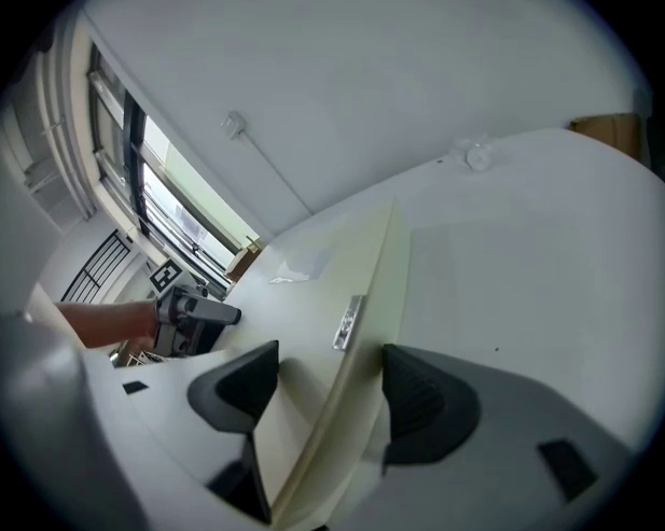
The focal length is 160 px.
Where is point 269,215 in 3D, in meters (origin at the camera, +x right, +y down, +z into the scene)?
(-0.316, -0.251, 0.770)

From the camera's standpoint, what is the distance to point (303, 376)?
82 mm

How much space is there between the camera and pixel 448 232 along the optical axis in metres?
0.177

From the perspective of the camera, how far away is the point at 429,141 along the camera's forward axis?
37.4cm

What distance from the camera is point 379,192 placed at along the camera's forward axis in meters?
0.402

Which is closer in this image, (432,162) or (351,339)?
(351,339)

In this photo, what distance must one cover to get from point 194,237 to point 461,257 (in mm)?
2428

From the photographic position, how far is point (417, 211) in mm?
248

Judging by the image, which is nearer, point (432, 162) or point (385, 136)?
point (432, 162)

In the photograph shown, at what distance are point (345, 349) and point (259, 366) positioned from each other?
44 mm

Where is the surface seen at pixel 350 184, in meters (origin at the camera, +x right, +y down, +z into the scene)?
(0.068, -0.294, 0.553)

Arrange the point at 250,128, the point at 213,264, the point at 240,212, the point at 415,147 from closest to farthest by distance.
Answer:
the point at 415,147, the point at 250,128, the point at 240,212, the point at 213,264

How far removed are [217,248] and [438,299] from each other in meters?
2.164

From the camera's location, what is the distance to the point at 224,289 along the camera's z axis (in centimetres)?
259.7

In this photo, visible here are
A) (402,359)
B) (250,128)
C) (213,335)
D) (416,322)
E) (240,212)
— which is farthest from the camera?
(240,212)

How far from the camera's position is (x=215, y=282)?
8.225ft

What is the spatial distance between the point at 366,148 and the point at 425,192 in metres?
0.300

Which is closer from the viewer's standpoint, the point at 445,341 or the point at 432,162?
the point at 445,341

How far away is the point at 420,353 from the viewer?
0.065 meters

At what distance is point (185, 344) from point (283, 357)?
0.702ft

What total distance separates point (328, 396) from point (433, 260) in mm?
169

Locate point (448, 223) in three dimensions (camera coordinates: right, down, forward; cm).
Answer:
(15.5, -5.5, 18.7)

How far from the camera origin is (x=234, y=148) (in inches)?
21.14
